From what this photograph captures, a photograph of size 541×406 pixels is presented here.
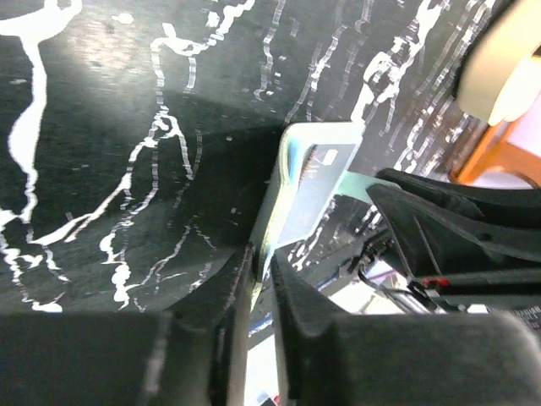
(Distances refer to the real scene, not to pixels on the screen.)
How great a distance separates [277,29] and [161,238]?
4.42 inches

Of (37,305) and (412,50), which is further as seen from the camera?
(412,50)

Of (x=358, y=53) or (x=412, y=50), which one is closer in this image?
(x=358, y=53)

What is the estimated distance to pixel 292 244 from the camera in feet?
0.955

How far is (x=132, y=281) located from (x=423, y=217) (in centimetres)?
19.2

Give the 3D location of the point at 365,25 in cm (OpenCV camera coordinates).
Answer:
(5.5, -9.7, 17.7)

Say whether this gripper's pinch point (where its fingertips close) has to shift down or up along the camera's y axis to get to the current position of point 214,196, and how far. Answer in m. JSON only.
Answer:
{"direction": "up", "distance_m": 0.024}

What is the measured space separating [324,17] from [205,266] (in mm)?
156

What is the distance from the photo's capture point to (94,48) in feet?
0.320

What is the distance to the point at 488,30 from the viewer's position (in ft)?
0.977

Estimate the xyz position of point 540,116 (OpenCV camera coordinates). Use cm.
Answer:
(49.2, -15.8, 58.3)

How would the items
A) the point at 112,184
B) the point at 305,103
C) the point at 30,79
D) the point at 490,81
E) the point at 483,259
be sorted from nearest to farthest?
1. the point at 30,79
2. the point at 112,184
3. the point at 305,103
4. the point at 483,259
5. the point at 490,81

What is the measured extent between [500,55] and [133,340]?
0.366 meters

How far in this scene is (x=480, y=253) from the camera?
0.216 meters

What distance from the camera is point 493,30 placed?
0.297 meters

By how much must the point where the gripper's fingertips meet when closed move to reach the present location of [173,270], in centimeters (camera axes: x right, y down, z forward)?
(-5.1, 1.9, 4.5)

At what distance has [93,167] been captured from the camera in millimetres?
120

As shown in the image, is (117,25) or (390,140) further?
(390,140)

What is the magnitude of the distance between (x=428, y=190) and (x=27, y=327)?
25.0 cm

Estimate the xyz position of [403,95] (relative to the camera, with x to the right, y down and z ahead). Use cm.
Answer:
(11.1, -8.8, 26.3)

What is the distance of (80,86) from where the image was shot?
0.101 metres

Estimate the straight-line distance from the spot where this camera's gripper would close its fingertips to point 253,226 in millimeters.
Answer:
75

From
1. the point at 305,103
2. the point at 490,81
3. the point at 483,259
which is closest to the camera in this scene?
the point at 305,103

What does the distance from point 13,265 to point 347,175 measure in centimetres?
20.9

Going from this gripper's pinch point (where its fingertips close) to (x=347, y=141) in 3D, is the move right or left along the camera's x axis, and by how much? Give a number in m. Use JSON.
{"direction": "right", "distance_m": 0.057}

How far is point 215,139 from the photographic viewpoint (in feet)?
0.503

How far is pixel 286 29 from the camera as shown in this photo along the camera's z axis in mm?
142
